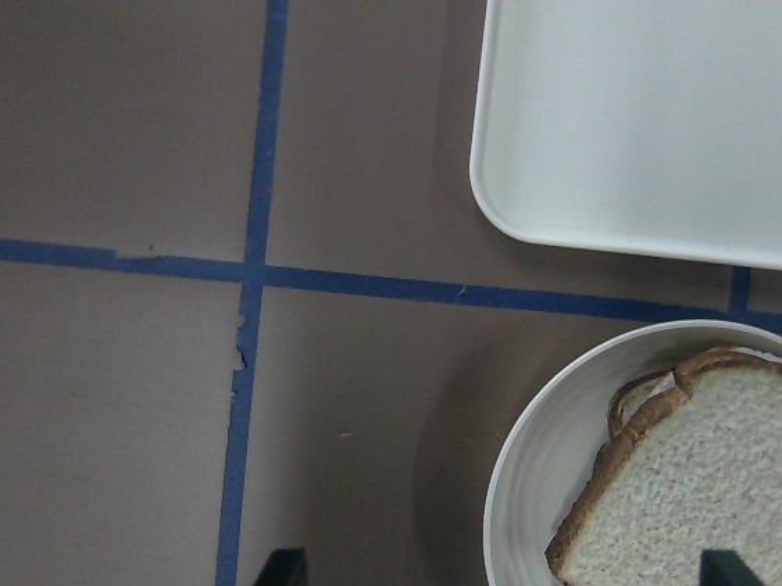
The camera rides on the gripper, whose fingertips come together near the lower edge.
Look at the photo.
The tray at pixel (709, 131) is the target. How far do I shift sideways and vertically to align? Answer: Go 4.1 inches to the right and 5.3 inches up.
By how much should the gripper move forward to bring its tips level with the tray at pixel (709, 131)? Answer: 5.6 inches.
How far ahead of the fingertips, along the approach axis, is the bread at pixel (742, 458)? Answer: Approximately 3.8 inches.
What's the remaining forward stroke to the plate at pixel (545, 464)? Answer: Approx. 4.9 inches.
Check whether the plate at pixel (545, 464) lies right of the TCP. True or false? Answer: True.
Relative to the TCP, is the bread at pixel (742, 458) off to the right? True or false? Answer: True.
